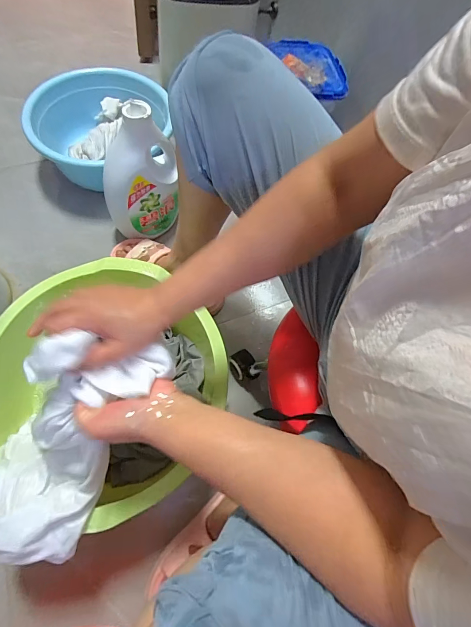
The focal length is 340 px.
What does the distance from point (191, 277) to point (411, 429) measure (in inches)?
8.94

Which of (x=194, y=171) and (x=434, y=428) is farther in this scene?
(x=194, y=171)

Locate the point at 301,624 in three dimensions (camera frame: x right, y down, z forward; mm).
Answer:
(39, 196, 236)

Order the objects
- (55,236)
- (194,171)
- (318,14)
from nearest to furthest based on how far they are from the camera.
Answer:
(194,171), (55,236), (318,14)

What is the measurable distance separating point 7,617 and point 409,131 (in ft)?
2.55

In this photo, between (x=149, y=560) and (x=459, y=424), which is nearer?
(x=459, y=424)

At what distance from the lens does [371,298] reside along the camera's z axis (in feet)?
0.72

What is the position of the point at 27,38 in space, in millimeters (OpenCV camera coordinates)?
(-689, -911, 971)

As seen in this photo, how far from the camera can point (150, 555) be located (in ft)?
1.90

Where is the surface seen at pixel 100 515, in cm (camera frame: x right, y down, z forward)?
(-17.3, 25.1, 42.8)

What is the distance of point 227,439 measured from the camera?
31.4cm

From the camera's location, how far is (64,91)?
2.512ft

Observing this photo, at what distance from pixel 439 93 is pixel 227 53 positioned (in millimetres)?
232

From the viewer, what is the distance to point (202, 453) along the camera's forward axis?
1.016ft

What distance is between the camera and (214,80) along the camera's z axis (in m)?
0.34

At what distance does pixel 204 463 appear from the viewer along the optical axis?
0.31 meters

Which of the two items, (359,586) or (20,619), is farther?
(20,619)

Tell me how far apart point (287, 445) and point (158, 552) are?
42.8cm

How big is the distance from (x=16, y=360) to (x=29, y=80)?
90.4cm

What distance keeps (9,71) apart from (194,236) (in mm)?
961

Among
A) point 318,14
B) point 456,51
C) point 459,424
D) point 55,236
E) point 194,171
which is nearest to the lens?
point 459,424

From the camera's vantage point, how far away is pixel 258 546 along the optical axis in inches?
10.96

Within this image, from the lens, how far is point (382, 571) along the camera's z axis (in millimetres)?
236
